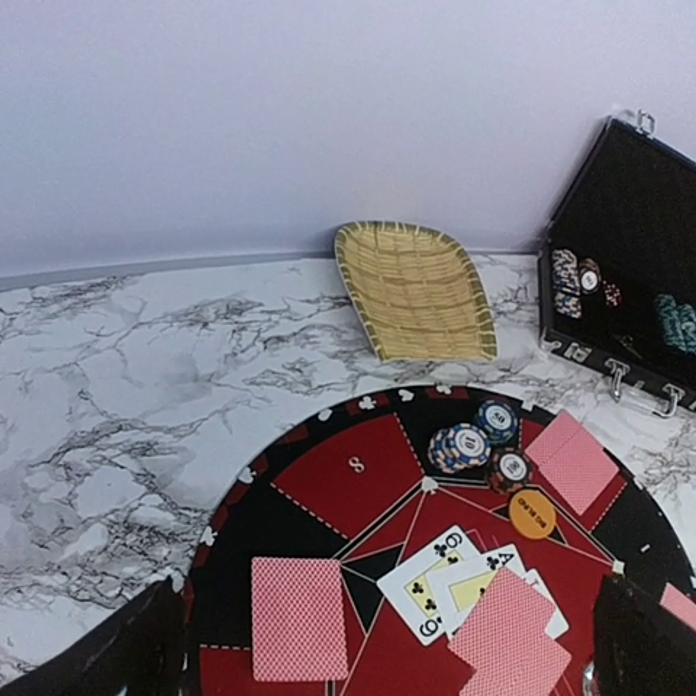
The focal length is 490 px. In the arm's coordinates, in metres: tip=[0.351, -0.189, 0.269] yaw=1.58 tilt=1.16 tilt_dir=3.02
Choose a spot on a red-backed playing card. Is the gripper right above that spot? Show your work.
Red-backed playing card: at (297, 619)
Where the gripper would land: (283, 674)
Offset right in the image ≈ 0.006 m
Offset up in the image ≈ 0.039 m
Image right, in the arm's axes = (cos(yaw), sin(yaw)) = (cos(1.58), sin(1.58)) = (-0.009, 1.000)
Image up, in the arm's axes = (-sin(yaw), cos(yaw)) = (-1.000, -0.009)
Move = offset right * image right + offset up * image up = 0.006 * (-0.009, 1.000) + 0.039 * (-1.000, -0.009) = (-0.039, 0.006) m
Goal = tip + move = (0.351, -0.189) + (-0.039, 0.006) = (0.312, -0.183) m
Length of the move = sqrt((-0.039)^2 + 0.006^2) = 0.039 m
Lined up (within 0.02 m)? 0.039 >= 0.02, so no
